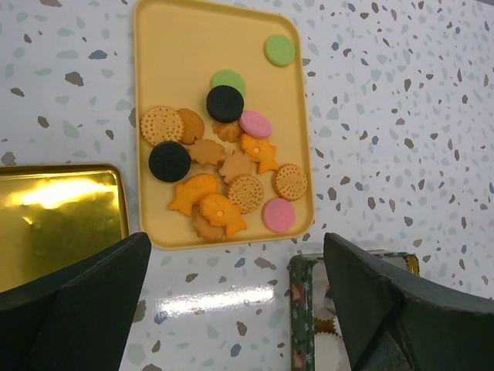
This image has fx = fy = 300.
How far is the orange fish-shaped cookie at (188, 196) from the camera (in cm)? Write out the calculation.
True size ≈ 5.8 cm
Opposite edges: (174, 209), (212, 175)
Apparent size = √((212 − 174)² + (209 − 175)²) = 51 px
Depth = focal length × true size / apparent size = 300 × 5.8 / 51 = 34.1 cm
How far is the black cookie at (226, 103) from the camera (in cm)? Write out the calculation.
True size ≈ 4.5 cm
Opposite edges: (206, 103), (243, 103)
Apparent size = 243 − 206 = 37 px
Depth = focal length × true size / apparent size = 300 × 4.5 / 37 = 36.5 cm
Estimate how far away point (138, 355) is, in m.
0.324
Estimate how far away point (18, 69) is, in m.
0.312
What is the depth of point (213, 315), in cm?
35.6
